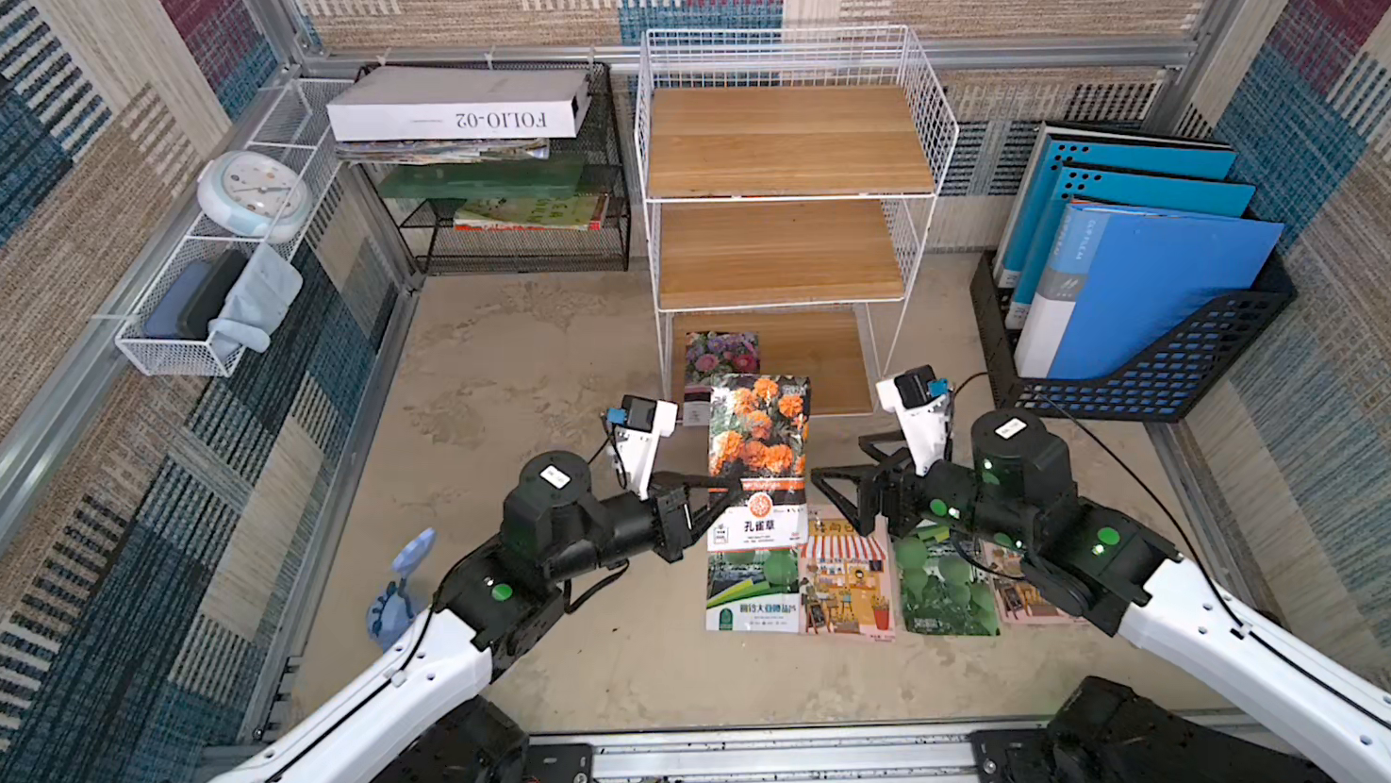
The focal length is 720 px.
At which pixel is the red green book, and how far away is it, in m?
(564, 212), 1.028 m
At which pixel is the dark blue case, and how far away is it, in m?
(195, 294), 0.662 m
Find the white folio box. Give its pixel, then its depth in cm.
(373, 102), 84.1 cm
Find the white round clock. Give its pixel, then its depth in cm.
(256, 195), 76.5 cm
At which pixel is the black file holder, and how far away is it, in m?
(1166, 375), 0.940 m
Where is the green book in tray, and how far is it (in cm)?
(557, 178), 103.3 cm
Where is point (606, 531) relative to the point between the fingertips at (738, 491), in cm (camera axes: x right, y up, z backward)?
-11.8, -1.7, 8.1
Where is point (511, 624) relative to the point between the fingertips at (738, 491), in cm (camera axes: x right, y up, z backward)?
-17.8, -6.6, 16.1
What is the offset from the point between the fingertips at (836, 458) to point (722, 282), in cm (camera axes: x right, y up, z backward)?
-11.7, 19.0, -13.5
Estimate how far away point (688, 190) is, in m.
0.717
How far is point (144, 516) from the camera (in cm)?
70.5
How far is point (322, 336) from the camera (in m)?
1.022
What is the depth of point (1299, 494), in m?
0.839
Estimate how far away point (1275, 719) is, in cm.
46.5
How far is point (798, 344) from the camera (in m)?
1.098
